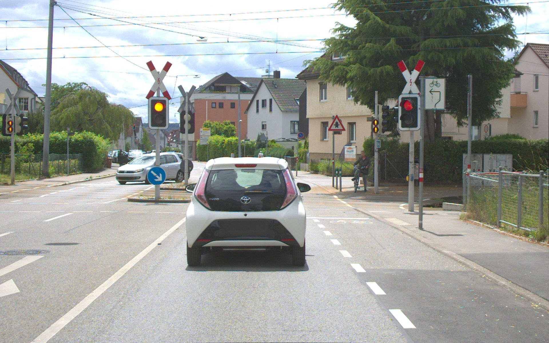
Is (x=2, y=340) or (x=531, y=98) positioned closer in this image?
(x=2, y=340)

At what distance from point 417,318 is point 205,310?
6.82 feet

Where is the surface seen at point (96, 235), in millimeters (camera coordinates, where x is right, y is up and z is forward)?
(-3267, -1243, 18184)

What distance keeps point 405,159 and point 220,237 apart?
30057 mm

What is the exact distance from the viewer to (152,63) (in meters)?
30.4

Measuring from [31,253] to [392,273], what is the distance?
5.65 metres

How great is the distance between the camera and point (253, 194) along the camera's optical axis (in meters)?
12.6

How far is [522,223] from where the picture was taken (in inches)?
776

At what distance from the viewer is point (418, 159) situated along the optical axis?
41663 millimetres

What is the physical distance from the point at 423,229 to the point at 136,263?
26.9 ft

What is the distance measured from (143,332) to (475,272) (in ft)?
19.7

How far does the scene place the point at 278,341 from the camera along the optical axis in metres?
7.96

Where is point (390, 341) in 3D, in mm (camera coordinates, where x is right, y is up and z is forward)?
(963, -1411, 8015)

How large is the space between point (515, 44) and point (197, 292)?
31.5 m

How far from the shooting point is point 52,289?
10941mm

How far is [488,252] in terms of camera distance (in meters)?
15.3

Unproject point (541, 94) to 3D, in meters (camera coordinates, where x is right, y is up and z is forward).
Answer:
(20.65, 5.61, 75.23)

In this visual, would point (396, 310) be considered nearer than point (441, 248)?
Yes

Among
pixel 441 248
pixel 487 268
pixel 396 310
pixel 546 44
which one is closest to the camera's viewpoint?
pixel 396 310

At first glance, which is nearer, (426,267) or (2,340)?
(2,340)

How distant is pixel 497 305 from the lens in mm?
10106

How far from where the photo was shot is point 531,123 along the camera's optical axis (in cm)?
7623

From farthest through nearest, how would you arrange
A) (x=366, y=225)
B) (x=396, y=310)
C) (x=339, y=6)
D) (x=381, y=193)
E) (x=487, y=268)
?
(x=339, y=6), (x=381, y=193), (x=366, y=225), (x=487, y=268), (x=396, y=310)
